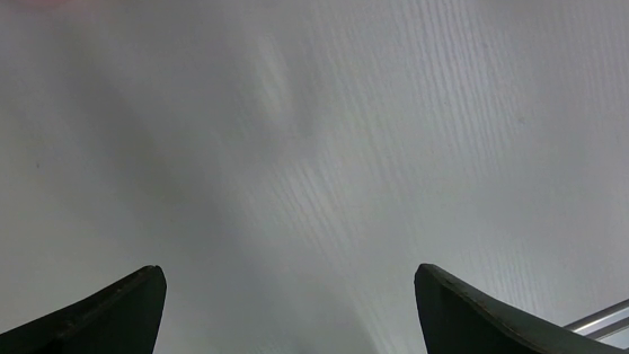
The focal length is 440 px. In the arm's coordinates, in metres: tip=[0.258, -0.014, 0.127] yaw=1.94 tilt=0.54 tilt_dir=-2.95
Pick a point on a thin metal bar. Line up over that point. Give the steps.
Thin metal bar: pixel (621, 316)
Where the gripper would land: (270, 189)
Gap right in the picture ≈ 0.262 m
Gap up in the picture ≈ -0.110 m
Picture right, in the arm's axes = (cos(yaw), sin(yaw)) = (cos(1.94), sin(1.94)) = (-0.361, 0.933)
Picture up, in the arm's axes = (-sin(yaw), cos(yaw)) = (-0.933, -0.361)
Move = gap right * picture right + gap up * picture up = 0.262 * (-0.361, 0.933) + (-0.110) * (-0.933, -0.361) = (0.008, 0.284) m
Goal = tip + move = (0.258, -0.014) + (0.008, 0.284) = (0.266, 0.270) m
Distance to move = sqrt(0.008^2 + 0.284^2) = 0.284 m
Lined up already (within 0.02 m)? 0.284 >= 0.02, so no
